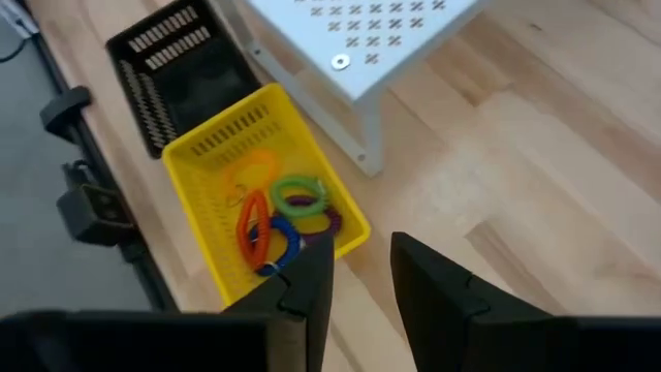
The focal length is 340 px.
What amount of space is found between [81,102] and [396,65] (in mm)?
376

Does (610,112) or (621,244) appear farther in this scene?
(610,112)

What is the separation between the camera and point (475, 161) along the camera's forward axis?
0.29 m

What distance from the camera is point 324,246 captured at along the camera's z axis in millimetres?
92

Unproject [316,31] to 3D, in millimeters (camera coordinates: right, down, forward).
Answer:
(-8, -89, 190)

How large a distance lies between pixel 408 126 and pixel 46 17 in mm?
495

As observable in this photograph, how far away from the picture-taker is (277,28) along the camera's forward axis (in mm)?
198

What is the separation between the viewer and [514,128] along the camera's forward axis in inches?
11.59

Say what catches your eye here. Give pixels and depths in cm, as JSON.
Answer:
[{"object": "yellow basket", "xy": [201, 155], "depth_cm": 30.0}]

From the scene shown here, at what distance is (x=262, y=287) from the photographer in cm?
6.9

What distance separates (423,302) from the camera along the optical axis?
0.251ft

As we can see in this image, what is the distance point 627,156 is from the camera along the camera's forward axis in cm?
27.2

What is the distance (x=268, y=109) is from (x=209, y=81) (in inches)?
4.45

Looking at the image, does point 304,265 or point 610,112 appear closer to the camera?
point 304,265

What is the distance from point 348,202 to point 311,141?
5.8 cm

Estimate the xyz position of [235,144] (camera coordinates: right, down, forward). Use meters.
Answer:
(-0.087, -0.041, 0.311)

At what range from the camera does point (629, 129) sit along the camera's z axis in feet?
0.91

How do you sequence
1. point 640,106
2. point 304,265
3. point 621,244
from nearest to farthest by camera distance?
point 304,265, point 621,244, point 640,106
